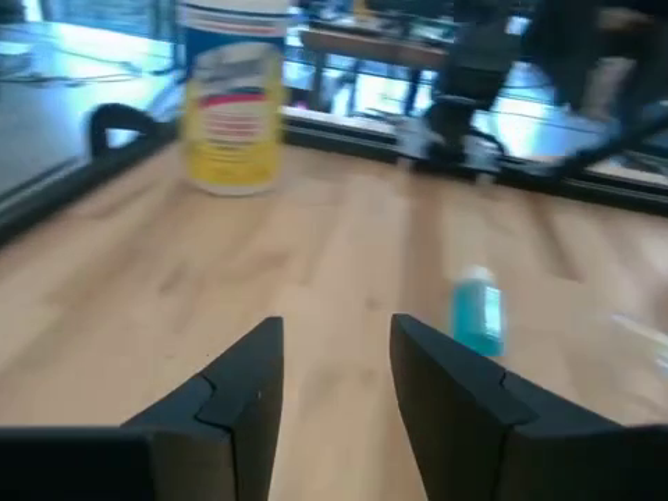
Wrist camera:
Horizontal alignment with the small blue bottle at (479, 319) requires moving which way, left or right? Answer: right
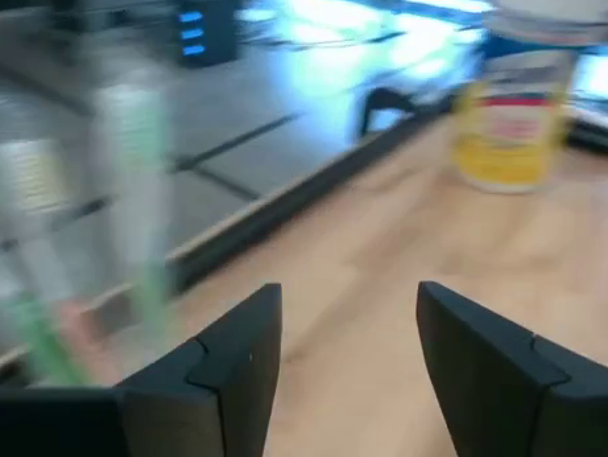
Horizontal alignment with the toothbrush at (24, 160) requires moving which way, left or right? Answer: left
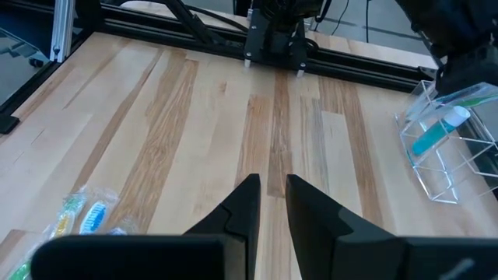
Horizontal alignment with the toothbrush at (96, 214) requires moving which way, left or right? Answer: left
